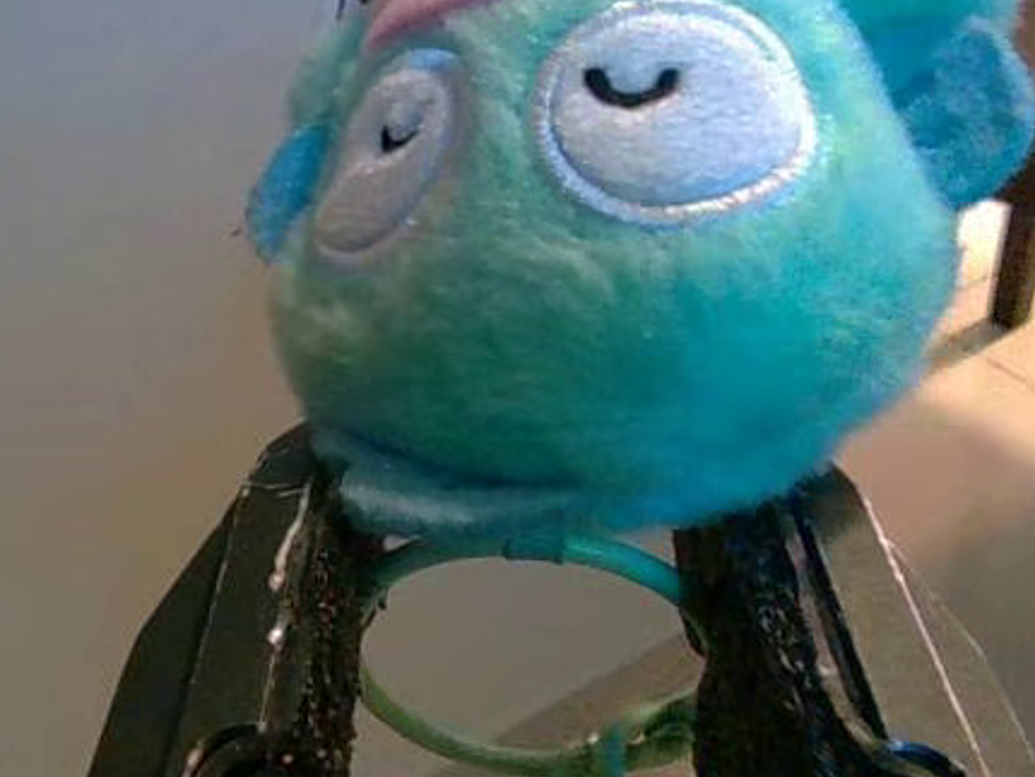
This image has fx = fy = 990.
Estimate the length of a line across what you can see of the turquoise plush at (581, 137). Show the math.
Actual span ≈ 7.4 cm
Opposite edges: (284, 142), (1030, 131)
Apparent span = sqrt((1030 - 284)^2 + (142 - 131)^2) = 746 px
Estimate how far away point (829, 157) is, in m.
0.085
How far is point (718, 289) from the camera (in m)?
0.077
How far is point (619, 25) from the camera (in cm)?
7.9
